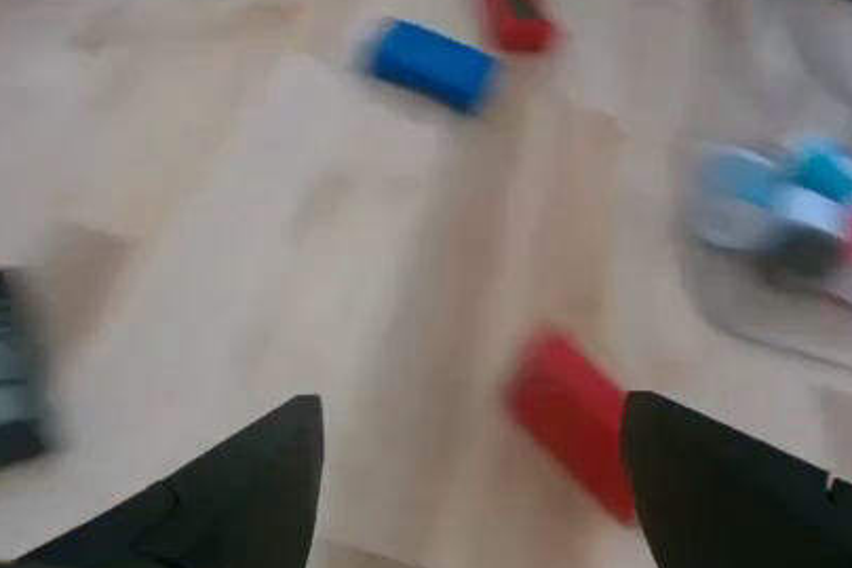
If I put my fingers on the right side of the red block @ (572, 421), from the camera's view, are they between the red block @ (572, 421) and the blue block @ (431, 62)?
=> No.
Reading the picture like a line of English text, which of the red block @ (572, 421) or the blue block @ (431, 62) would you reach last?
=> The red block.
